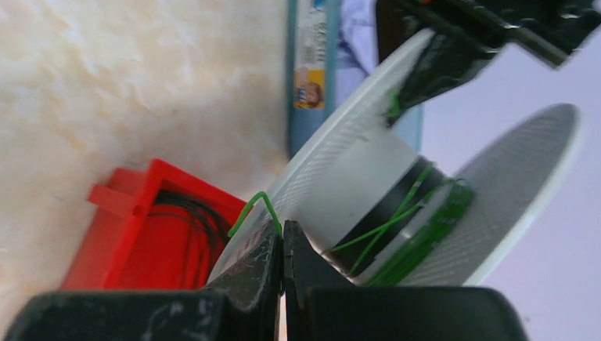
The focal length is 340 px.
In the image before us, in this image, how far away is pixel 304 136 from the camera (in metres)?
0.379

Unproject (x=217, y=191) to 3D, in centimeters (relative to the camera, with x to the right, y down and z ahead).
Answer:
(-6.2, 1.6, 25.0)

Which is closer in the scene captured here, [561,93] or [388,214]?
[388,214]

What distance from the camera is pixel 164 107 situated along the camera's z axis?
294 millimetres

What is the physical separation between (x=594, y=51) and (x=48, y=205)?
1.934 feet

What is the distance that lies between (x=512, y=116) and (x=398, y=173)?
41.4 cm

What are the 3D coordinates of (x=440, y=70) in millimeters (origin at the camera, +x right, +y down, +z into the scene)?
(56, -40, 137)

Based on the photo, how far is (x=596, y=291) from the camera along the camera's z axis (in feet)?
1.620

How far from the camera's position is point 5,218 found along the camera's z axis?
216mm

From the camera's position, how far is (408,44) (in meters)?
0.133

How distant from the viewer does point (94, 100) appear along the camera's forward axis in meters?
0.250

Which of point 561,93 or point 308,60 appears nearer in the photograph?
point 308,60

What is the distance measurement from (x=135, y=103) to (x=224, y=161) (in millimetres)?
104

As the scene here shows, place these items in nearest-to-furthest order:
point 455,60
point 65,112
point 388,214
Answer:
point 455,60 < point 388,214 < point 65,112

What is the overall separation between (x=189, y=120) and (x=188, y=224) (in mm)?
97

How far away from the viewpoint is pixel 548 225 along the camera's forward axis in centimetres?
50.5

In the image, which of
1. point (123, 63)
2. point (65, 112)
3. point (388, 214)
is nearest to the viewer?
point (388, 214)

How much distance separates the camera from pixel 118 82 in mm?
262

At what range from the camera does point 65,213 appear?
242 millimetres

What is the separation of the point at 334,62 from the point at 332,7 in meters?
0.051

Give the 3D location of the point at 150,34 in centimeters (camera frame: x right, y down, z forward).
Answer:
(-12.4, -11.3, 27.7)

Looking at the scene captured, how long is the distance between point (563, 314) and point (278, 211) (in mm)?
612

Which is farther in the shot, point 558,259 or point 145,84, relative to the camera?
point 558,259
